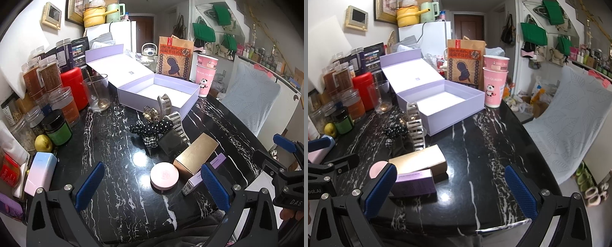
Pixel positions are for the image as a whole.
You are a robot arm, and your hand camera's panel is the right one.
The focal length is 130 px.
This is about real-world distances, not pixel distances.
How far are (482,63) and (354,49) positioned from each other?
20.11 inches

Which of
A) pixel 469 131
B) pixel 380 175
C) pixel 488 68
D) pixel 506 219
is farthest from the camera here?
pixel 488 68

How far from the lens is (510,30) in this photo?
1.76 metres

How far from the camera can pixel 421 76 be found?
1.702 feet

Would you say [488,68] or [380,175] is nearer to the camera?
[380,175]

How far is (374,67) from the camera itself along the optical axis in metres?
0.47

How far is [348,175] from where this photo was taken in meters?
0.20

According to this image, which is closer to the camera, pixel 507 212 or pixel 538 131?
pixel 507 212

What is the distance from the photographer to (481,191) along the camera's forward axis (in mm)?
206

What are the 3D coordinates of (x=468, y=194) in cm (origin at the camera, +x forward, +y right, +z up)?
(20.0, 1.7, -12.2)

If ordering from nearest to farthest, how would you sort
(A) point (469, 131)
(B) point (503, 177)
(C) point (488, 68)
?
(B) point (503, 177) < (A) point (469, 131) < (C) point (488, 68)

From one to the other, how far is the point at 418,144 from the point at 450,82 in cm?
34.2

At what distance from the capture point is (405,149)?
0.815ft

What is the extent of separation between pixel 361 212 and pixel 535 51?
231.3 cm

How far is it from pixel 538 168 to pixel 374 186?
294 mm

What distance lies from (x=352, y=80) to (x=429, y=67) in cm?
36.0

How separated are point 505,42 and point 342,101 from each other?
246.4cm

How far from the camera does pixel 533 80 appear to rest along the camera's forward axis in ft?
6.46

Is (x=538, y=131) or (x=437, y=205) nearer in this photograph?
(x=437, y=205)

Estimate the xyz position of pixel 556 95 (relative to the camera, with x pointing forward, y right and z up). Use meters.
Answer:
(0.687, 0.651, 0.184)

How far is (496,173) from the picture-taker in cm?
23.7

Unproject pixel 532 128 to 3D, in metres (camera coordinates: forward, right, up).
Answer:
(0.782, 0.488, -0.033)

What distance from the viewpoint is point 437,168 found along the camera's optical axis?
218mm
